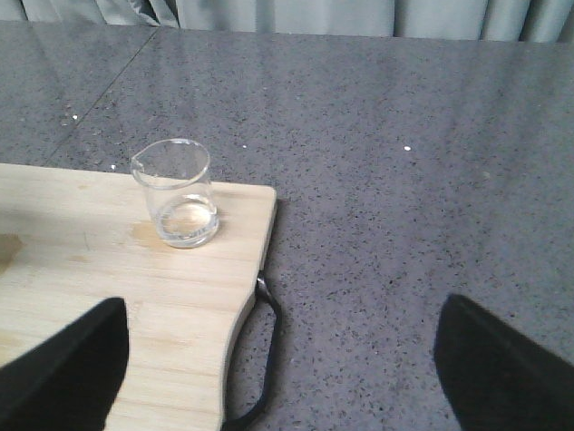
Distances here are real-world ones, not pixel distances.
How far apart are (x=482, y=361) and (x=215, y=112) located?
41.5cm

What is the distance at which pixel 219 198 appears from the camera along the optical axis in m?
0.340

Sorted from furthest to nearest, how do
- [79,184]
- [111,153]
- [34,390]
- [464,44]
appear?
[464,44] > [111,153] > [79,184] > [34,390]

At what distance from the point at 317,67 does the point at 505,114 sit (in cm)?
21.4

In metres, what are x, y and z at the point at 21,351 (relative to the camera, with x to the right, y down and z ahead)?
(-0.149, 0.076, 0.254)

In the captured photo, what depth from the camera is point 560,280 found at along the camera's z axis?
302 mm

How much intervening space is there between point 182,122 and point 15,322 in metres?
0.246

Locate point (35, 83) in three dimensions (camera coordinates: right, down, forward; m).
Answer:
(-0.285, -0.151, 0.508)

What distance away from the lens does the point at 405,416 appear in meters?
0.241

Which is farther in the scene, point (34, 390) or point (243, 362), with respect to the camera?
point (243, 362)

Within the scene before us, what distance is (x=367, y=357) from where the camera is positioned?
0.871 ft

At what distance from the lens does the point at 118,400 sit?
96mm

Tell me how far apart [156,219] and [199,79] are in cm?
27.3

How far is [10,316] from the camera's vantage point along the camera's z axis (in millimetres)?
271

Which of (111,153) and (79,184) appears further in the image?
(111,153)

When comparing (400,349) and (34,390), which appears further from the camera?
(400,349)

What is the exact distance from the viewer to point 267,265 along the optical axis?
31.6 cm

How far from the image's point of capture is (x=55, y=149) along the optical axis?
41.9 centimetres

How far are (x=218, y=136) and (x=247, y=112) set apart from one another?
50 mm

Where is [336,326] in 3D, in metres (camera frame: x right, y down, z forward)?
(0.031, 0.069, 0.281)

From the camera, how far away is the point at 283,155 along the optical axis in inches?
16.00

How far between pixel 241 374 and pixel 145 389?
53 mm

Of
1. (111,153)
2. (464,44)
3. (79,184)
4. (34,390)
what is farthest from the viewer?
(464,44)
